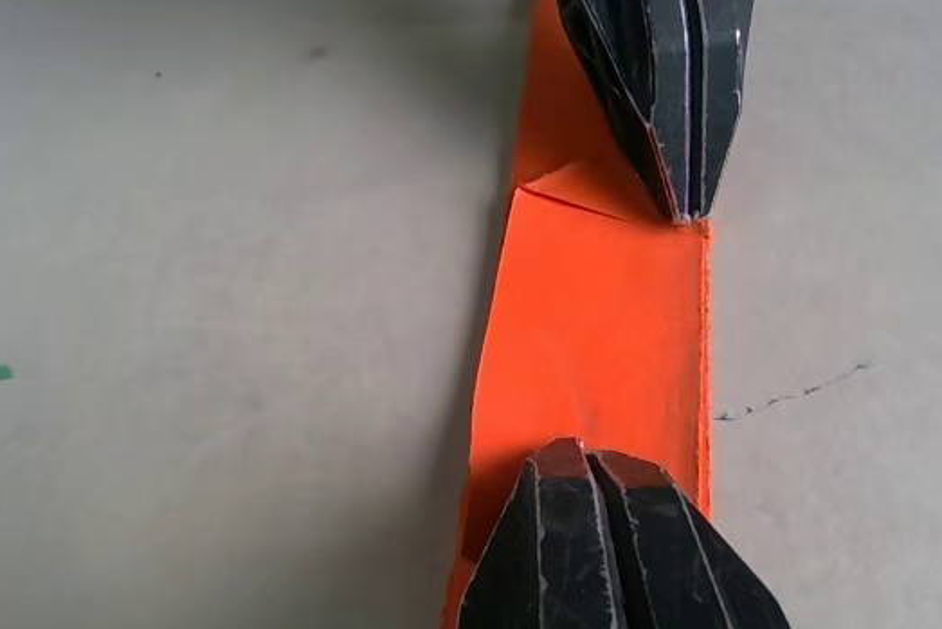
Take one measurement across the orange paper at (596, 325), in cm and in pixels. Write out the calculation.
Real size ≈ 3.7 cm
Edges: (492, 311), (708, 342)
Size in the image = √((708 - 492)² + (342 - 311)²) = 218 px
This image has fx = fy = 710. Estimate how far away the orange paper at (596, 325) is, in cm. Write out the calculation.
Distance = focal length · real size / size in the image = 710 · 3.7 / 218 = 12.1 cm
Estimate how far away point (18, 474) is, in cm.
9.9
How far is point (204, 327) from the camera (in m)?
0.11
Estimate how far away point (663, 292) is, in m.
0.12
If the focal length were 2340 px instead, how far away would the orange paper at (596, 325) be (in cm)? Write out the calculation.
Distance = focal length · real size / size in the image = 2340 · 3.7 / 218 = 39.7 cm
